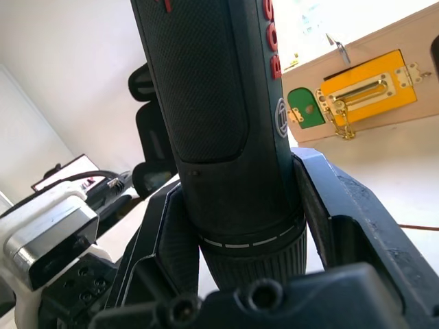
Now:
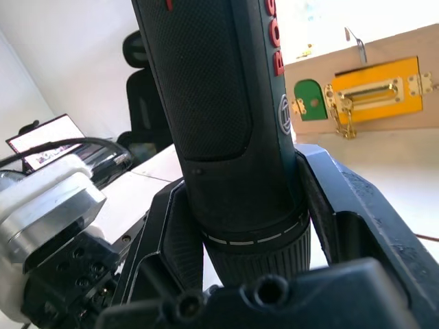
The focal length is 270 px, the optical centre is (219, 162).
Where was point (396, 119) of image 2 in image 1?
[392, 113]
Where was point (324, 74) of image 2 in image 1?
[313, 80]
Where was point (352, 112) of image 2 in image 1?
[347, 113]
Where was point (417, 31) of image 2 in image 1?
[393, 26]
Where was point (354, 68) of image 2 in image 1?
[340, 70]
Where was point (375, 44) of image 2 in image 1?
[355, 44]
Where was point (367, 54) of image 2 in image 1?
[349, 55]
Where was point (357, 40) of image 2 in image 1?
[337, 43]
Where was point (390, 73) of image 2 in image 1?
[376, 69]
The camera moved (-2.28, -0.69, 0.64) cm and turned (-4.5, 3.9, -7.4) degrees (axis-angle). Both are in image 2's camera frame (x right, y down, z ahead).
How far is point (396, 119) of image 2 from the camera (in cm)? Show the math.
Same point in image 1: (392, 113)
Lens distortion: small
Without the rotation = (392, 113) rotated by (4.5, -3.9, 7.4) degrees = (375, 114)
Shift in x = 375 - 396 = -21 px
Pixels from centre = 375 - 219 = 156 px
Depth = (focal length × move right - pixels from centre × move ahead) / shift = (270 × (-2.28) - 156 × 0.64) / (-21) = (-615.6 - 99.84) / (-21) = -715.44 / (-21) = 34.1 cm
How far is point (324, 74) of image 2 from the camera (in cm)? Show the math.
Same point in image 1: (313, 80)
Lens distortion: small
Without the rotation = (313, 80) rotated by (4.5, -3.9, 7.4) degrees = (306, 70)
Shift in x = 306 - 324 = -18 px
Pixels from centre = 306 - 219 = 87 px
Depth = (focal length × move right - pixels from centre × move ahead) / shift = (270 × (-2.28) - 87 × 0.64) / (-18) = (-615.6 - 55.68) / (-18) = -671.28 / (-18) = 37.3 cm
